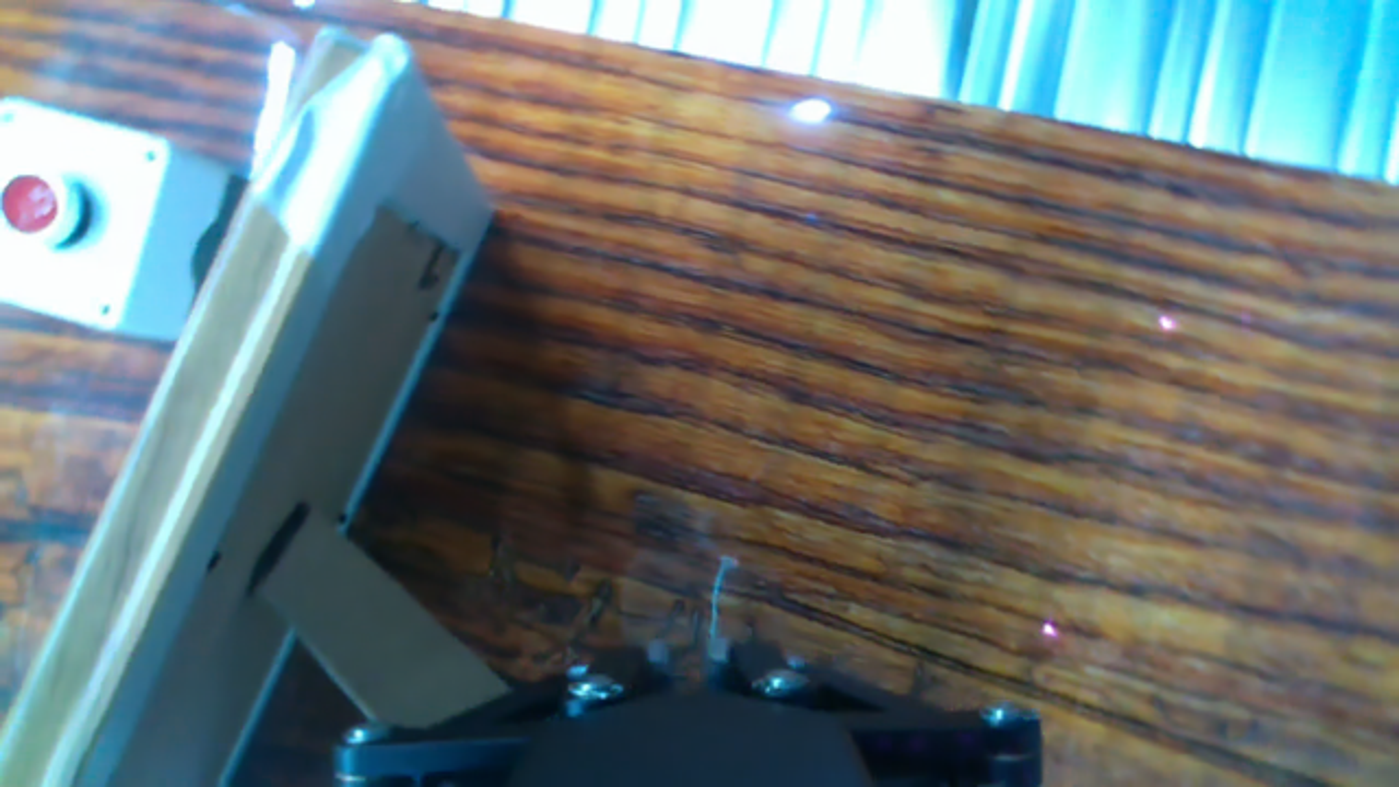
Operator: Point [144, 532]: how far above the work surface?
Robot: 24.7 cm
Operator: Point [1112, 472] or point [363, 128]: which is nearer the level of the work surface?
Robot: point [1112, 472]
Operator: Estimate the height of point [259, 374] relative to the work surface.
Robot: 24.8 cm
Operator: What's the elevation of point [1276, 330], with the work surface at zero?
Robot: 0.0 cm
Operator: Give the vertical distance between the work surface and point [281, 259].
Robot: 25.0 cm
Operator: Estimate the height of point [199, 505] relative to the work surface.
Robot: 24.6 cm
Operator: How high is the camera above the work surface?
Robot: 42.3 cm
